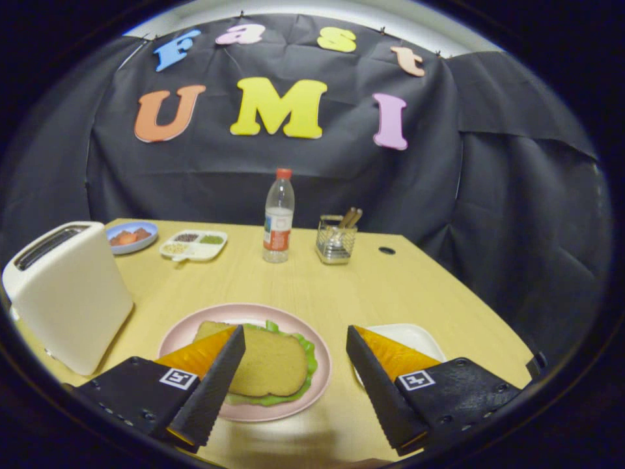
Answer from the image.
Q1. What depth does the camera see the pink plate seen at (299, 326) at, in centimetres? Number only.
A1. 26.2

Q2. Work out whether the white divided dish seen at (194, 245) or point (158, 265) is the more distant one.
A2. white divided dish seen at (194, 245)

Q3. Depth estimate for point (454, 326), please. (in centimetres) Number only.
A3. 29.0

